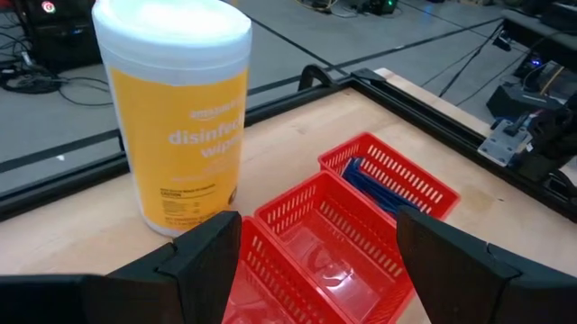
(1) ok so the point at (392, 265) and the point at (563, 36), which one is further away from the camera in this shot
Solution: point at (563, 36)
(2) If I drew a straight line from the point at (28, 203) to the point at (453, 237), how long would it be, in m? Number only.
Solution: 0.395
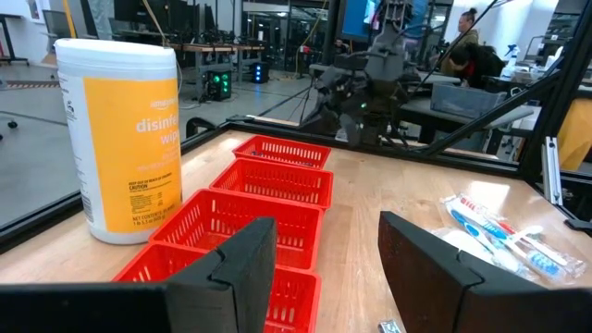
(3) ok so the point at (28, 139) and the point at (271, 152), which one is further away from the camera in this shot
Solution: point at (28, 139)
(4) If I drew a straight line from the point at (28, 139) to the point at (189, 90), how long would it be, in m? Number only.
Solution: 2.329
